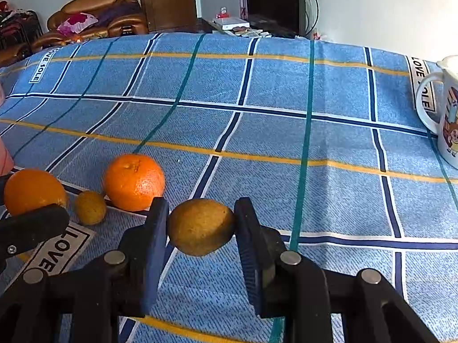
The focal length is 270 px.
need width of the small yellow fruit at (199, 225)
2.7 centimetres.
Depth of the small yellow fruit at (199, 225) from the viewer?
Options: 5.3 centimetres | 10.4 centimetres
10.4 centimetres
